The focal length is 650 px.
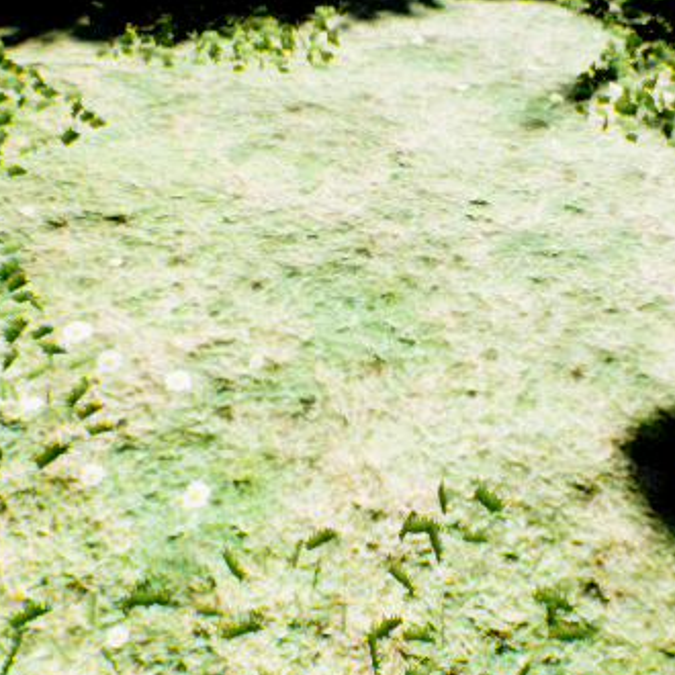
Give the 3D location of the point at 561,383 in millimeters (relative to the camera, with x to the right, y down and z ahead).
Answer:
(806, 159, 2307)

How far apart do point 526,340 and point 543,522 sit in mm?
686

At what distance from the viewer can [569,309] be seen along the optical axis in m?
2.50

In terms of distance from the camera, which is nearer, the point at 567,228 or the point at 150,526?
the point at 150,526

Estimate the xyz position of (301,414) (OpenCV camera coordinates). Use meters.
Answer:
(-0.11, 0.24, 2.29)

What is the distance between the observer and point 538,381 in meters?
2.32

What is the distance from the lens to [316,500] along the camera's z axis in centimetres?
210

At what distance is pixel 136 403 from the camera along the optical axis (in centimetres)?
231

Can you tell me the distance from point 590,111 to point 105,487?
312 cm

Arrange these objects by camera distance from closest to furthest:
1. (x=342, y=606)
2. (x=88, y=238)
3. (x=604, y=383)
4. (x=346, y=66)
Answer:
(x=342, y=606) → (x=604, y=383) → (x=88, y=238) → (x=346, y=66)

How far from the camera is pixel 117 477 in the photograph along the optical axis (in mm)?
2159

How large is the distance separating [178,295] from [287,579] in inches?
45.2

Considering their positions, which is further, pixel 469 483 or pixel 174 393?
pixel 174 393

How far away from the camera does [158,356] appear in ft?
7.96

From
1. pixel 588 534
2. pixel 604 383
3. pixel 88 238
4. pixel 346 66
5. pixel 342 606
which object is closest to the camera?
pixel 342 606

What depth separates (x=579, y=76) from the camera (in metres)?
3.79

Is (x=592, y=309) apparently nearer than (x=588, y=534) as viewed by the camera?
No

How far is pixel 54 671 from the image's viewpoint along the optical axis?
72.6 inches

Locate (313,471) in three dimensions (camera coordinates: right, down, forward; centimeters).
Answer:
(-6, 41, 216)

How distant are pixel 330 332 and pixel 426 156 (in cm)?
126

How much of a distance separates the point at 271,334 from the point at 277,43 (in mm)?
2488

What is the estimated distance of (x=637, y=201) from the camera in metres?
2.97

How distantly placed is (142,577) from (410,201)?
1836 mm
